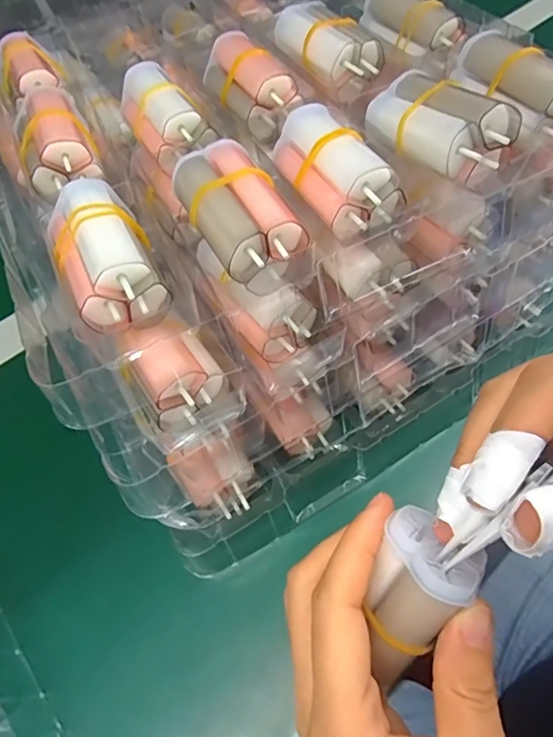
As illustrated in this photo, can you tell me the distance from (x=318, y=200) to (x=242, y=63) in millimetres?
107

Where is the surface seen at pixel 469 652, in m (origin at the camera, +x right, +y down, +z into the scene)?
(0.061, 0.090, 0.157)

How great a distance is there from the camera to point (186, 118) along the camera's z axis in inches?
9.59

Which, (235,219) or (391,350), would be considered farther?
(391,350)

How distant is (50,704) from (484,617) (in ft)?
0.643

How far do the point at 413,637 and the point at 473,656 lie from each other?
0.069 feet

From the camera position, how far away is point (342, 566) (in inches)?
6.65

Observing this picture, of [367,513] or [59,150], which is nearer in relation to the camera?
[367,513]

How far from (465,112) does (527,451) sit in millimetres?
136

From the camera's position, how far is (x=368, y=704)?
0.487ft

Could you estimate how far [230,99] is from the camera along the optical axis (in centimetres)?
26.8

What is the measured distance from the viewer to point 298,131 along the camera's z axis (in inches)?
8.82

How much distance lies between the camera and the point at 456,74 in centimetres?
25.1

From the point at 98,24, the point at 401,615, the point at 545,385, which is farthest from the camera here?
the point at 98,24

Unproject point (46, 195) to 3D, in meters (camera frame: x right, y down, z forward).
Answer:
(-0.117, -0.088, 0.250)

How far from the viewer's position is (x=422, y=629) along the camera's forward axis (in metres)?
0.173

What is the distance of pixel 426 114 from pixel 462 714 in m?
0.221

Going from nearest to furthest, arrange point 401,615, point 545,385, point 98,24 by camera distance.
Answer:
1. point 545,385
2. point 401,615
3. point 98,24

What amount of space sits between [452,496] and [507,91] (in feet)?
0.624

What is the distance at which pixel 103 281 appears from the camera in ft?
0.612

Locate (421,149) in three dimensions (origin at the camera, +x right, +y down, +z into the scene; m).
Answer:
(0.062, -0.094, 0.212)

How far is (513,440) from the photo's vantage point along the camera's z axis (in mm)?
144

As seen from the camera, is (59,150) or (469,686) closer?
(469,686)
